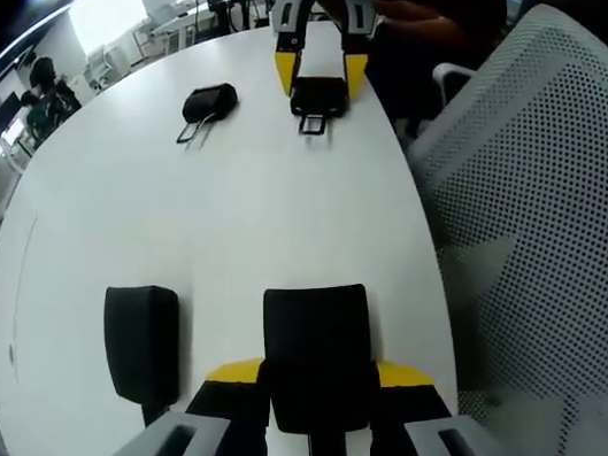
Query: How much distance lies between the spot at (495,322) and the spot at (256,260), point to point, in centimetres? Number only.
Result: 16.7
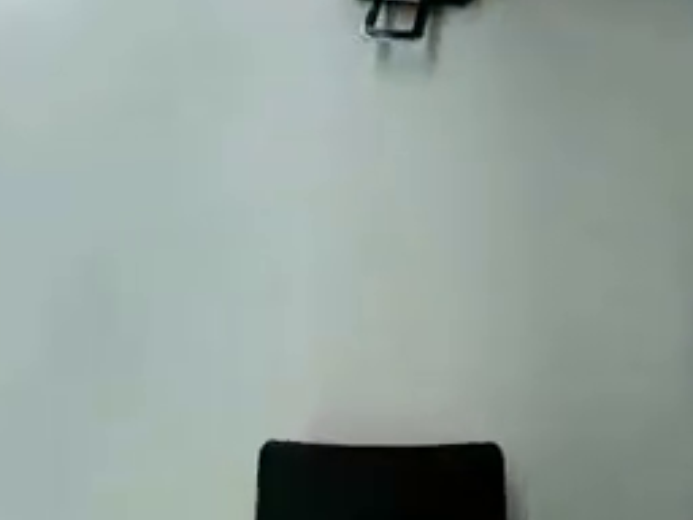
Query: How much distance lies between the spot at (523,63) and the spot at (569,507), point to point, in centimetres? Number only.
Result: 14.9
